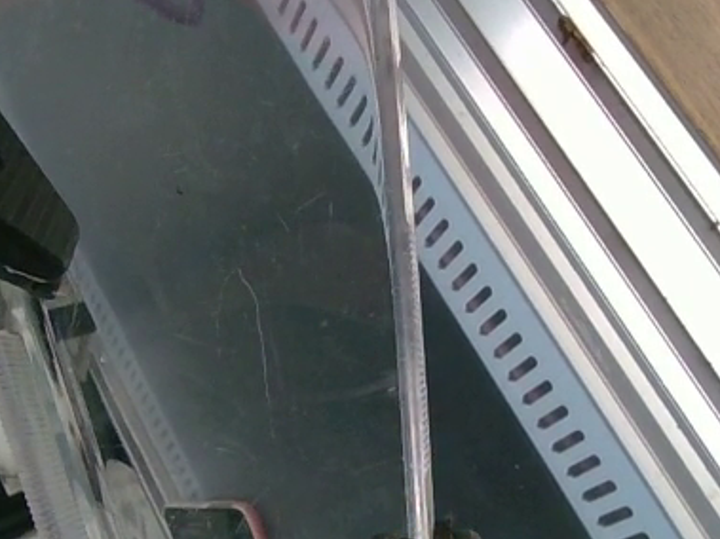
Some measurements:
Between the spot at (546, 376) and the spot at (346, 386), the one that comes first in depth is the spot at (546, 376).
The Euclidean distance from the spot at (665, 57) to the spot at (270, 73) measures 7.7 inches.
In terms of distance to the camera, between the spot at (464, 270) and the spot at (270, 73) the larger belongs to the spot at (270, 73).
Comparing how far the spot at (665, 57) and the spot at (639, 414) are from the camera, the farther is the spot at (639, 414).
The distance from the camera to the spot at (641, 319) is 9.6 inches.
As the crow flies, the spot at (546, 376) to the spot at (639, 414) is 1.6 inches.
The straight-line distance between the spot at (346, 386) and the spot at (641, 319) is 6.9 inches.
